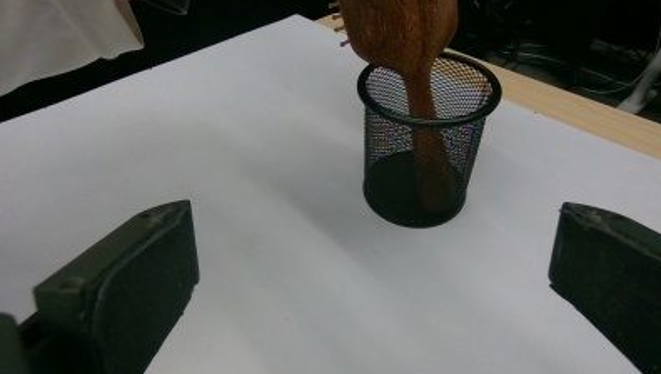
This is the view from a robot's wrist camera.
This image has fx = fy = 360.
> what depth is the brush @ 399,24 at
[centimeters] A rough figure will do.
21 cm
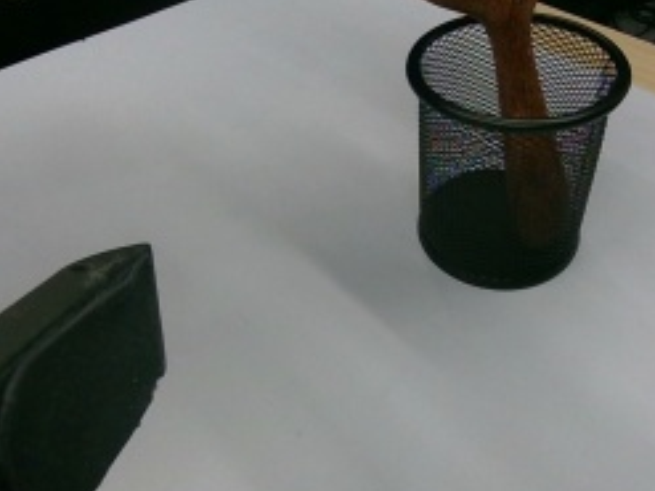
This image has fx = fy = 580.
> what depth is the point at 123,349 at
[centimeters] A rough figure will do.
8 cm
